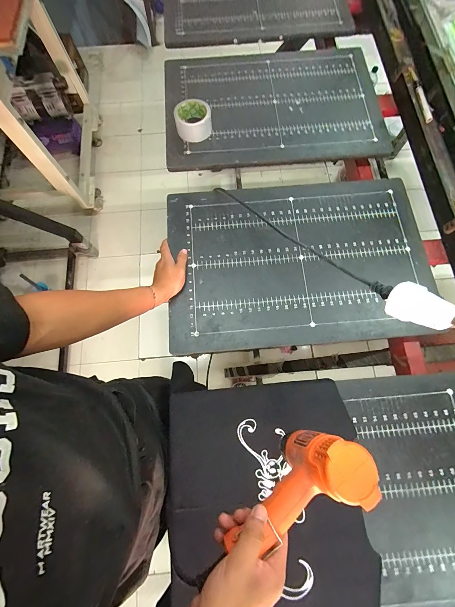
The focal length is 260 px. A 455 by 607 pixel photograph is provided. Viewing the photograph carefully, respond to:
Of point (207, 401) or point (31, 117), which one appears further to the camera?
point (31, 117)

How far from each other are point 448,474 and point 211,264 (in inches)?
24.36

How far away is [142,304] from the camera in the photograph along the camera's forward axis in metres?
0.507

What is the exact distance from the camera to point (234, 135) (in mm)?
709

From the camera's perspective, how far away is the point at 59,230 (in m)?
1.333

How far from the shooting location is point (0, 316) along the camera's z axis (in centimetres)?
30.0

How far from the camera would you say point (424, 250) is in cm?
63.4

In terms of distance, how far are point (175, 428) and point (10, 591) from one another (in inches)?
12.82

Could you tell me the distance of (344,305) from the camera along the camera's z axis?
1.882ft

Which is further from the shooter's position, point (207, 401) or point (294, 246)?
point (294, 246)

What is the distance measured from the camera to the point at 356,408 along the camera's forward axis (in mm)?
514

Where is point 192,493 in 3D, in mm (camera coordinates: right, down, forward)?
(-64, 349, 478)

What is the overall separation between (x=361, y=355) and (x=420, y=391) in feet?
0.638

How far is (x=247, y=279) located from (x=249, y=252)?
6.8 cm

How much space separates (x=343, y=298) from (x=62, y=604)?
23.68 inches

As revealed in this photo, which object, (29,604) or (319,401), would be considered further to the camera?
(319,401)

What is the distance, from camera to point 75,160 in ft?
6.527

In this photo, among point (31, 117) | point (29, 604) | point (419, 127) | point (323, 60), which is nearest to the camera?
point (29, 604)

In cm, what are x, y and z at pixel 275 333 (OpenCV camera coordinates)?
(10.2, 6.5, 55.7)

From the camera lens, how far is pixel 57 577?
0.767ft

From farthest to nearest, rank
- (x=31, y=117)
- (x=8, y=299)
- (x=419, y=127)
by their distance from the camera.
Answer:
(x=31, y=117)
(x=419, y=127)
(x=8, y=299)

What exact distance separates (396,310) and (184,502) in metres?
0.478

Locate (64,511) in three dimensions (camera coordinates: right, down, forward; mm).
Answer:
(-160, 204, 255)
